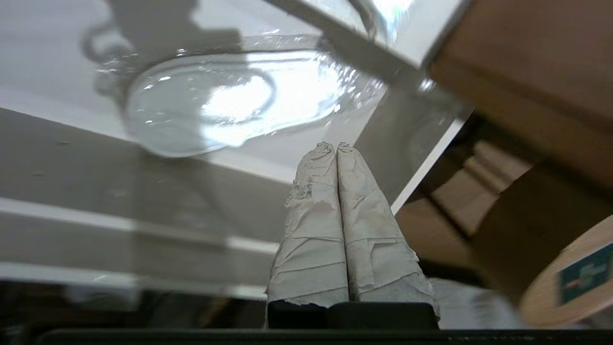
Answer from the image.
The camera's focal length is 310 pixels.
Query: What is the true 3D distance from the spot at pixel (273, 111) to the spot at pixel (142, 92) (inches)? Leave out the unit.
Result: 5.9
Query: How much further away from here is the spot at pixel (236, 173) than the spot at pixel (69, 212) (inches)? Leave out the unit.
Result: 6.4
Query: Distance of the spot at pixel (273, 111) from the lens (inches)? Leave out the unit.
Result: 15.6
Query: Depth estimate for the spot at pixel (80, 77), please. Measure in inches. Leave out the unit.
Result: 14.2
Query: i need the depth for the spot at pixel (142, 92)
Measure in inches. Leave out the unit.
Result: 13.5
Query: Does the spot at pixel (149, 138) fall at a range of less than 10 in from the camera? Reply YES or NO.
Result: NO.
